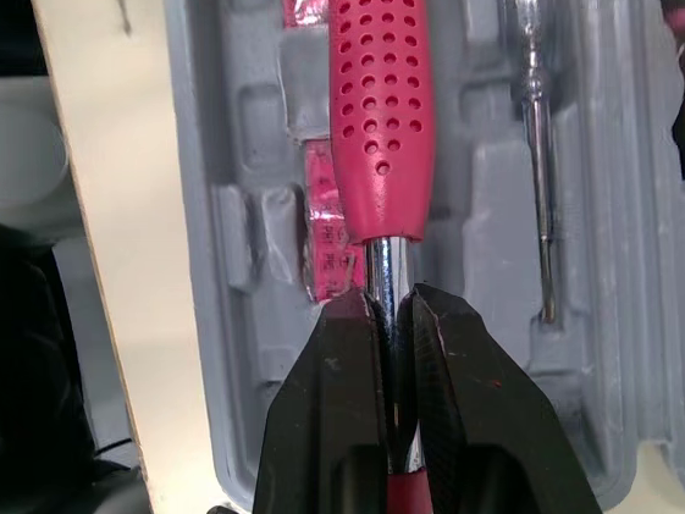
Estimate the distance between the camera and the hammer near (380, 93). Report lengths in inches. Approx. 3.8 in
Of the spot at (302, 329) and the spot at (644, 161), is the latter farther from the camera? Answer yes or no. No
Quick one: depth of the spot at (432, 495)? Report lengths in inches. Approx. 2.8 in
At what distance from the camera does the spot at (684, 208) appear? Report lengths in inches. Approx. 4.7 in
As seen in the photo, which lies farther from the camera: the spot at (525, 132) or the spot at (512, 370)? The spot at (525, 132)
